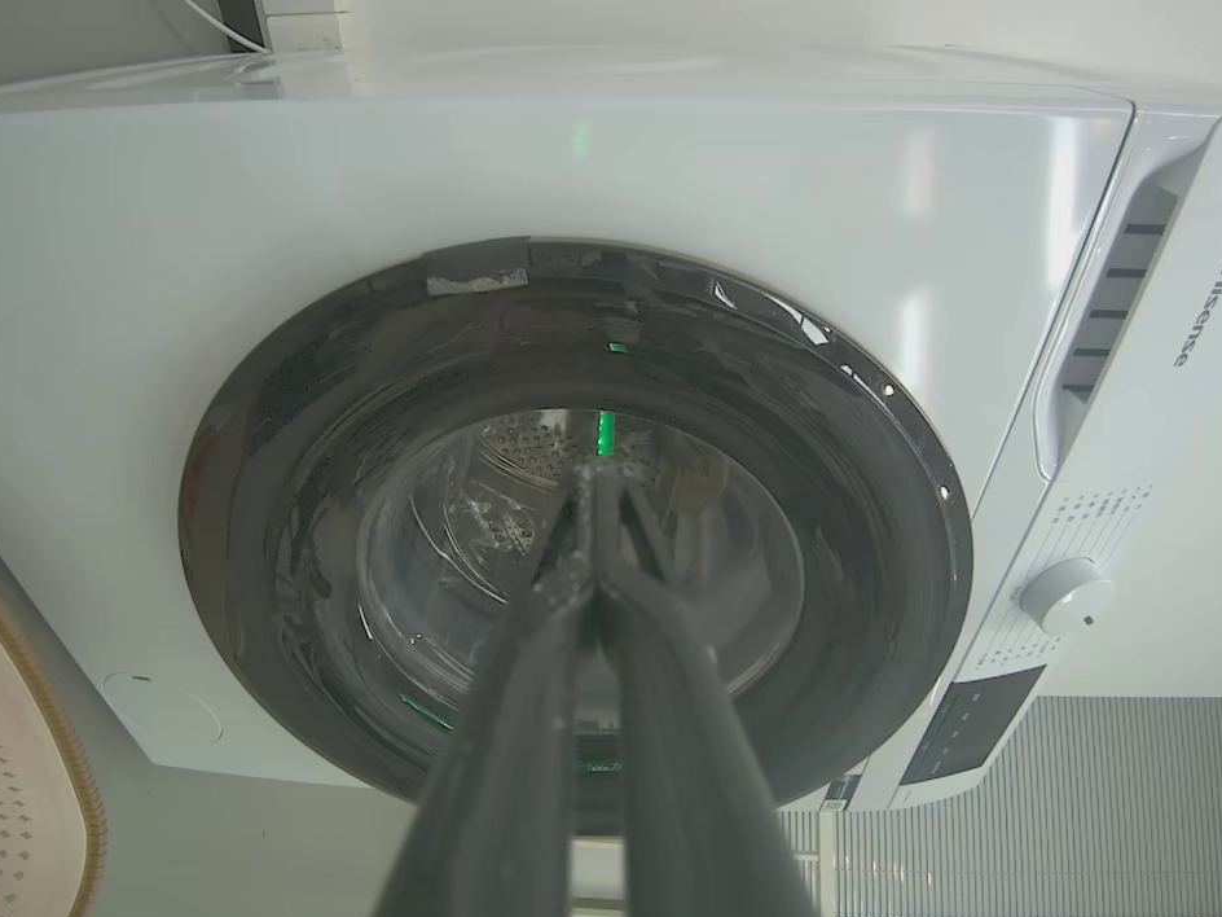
1. In this picture, how far from the camera is the control dial?
A) 0.74 metres B) 0.44 metres
B) 0.44 metres
2. Is the control dial more than 0.03 metres wide, edge to edge?
A) No B) Yes
B) Yes
